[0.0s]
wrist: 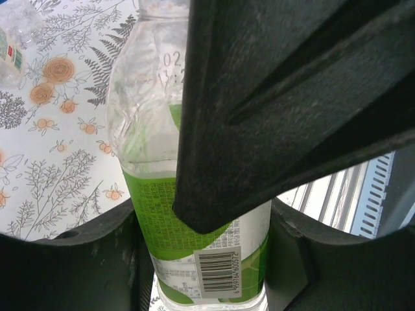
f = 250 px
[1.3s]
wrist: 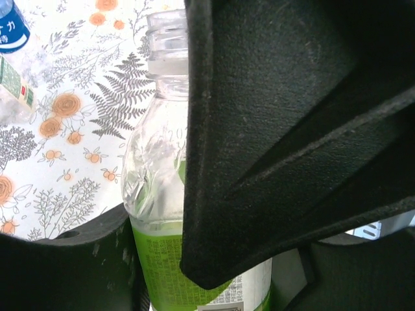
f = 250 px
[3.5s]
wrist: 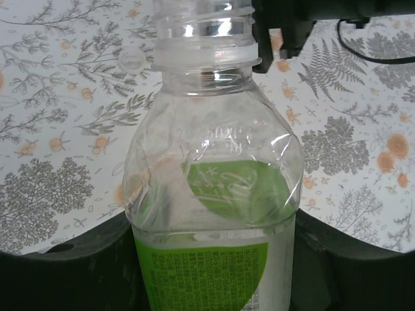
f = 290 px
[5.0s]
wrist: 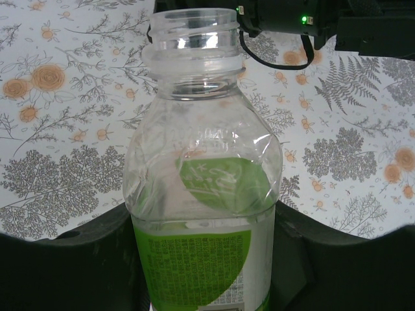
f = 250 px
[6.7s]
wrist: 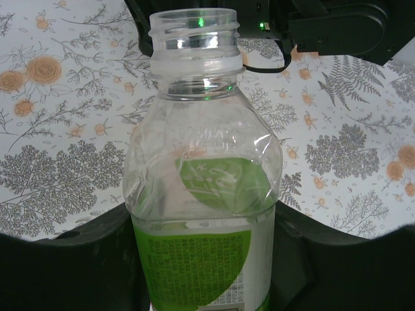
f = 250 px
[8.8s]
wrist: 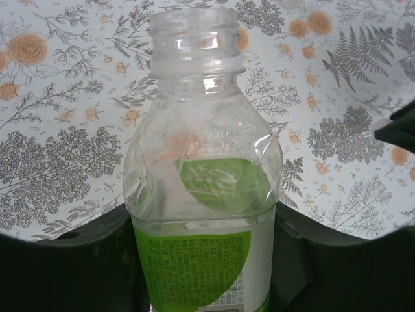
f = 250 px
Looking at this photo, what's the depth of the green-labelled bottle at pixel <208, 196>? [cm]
7.8cm

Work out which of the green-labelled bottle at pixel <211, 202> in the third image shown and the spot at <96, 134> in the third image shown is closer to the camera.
the green-labelled bottle at pixel <211, 202> in the third image shown

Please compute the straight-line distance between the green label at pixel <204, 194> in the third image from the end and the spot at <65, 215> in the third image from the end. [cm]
28.7cm

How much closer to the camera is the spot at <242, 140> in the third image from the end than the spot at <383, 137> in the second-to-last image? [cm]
33.0cm

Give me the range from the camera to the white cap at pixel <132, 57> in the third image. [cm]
37.0cm

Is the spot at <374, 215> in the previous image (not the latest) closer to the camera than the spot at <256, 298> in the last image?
nope

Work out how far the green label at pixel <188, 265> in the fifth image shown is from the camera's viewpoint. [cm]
8.2cm

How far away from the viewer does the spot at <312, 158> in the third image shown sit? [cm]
39.7cm

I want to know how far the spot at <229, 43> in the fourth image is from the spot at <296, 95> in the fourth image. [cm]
36.0cm

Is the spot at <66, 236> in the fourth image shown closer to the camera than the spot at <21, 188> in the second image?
yep

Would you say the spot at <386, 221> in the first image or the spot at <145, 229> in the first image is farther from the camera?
the spot at <386, 221> in the first image

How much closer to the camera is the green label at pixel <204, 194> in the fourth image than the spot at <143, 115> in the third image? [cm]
27.6cm

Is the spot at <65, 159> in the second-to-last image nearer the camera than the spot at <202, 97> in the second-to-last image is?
nope

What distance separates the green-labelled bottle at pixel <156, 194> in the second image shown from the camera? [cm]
8.1cm

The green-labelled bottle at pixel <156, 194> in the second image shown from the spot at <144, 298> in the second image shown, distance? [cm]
5.3cm

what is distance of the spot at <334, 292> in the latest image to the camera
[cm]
5.4cm

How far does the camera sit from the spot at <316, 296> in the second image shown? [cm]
6.0cm

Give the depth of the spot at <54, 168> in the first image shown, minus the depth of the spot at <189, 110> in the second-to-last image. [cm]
23.3cm

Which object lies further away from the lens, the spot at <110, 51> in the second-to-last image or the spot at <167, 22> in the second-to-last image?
the spot at <110, 51> in the second-to-last image

